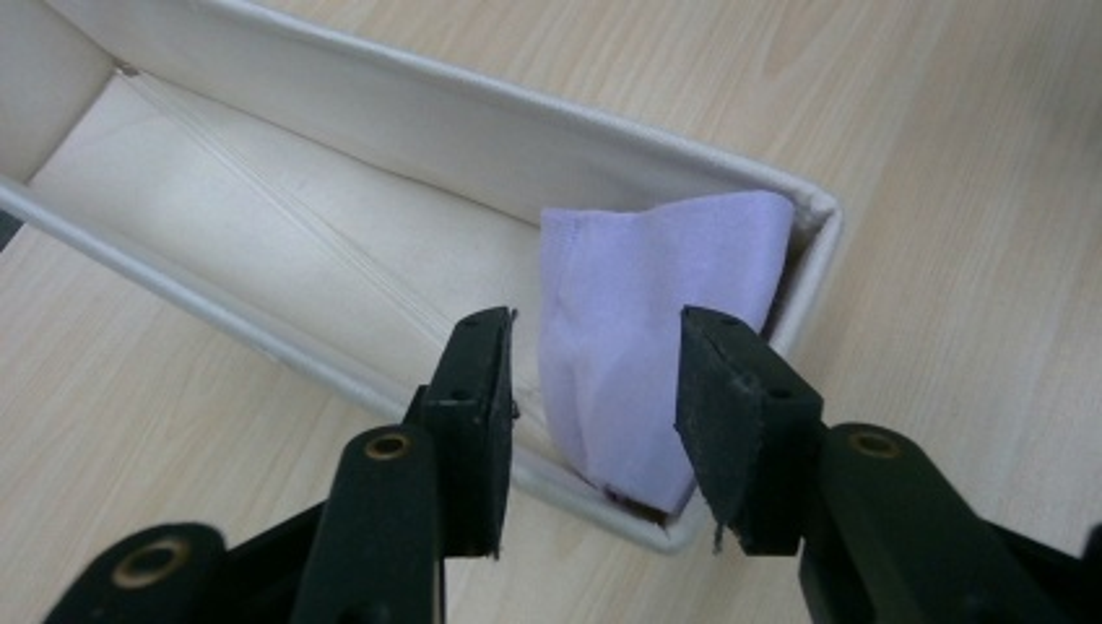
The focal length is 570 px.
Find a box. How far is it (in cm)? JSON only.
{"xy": [307, 178], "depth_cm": 28.1}
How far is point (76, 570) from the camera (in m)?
0.254
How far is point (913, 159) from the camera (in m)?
0.250
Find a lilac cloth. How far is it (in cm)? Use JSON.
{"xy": [703, 240], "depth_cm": 14.8}
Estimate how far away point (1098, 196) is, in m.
0.233
